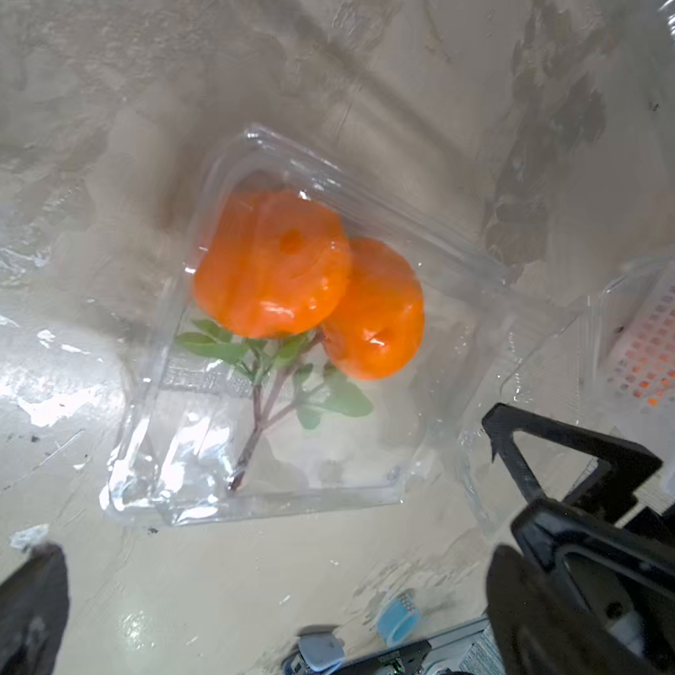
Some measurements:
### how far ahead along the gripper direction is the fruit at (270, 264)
Roughly 9.1 cm ahead of the tips.

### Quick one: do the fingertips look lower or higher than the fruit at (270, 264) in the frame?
In the frame, the fingertips appear lower than the fruit at (270, 264).

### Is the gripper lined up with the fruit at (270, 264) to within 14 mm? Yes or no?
No.

